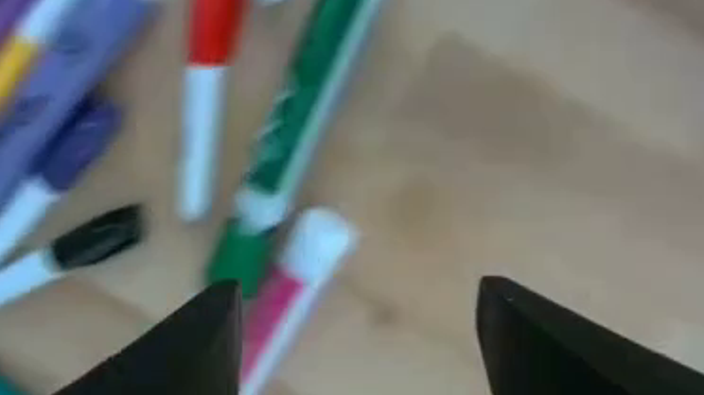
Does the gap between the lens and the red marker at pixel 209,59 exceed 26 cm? nope
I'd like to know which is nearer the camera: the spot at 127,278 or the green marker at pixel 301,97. the green marker at pixel 301,97
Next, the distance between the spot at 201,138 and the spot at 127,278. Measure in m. approximately 0.062 m
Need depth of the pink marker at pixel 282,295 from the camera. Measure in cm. approximately 20.2 cm
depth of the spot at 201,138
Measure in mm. approximately 190 mm
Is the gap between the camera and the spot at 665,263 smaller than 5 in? nope
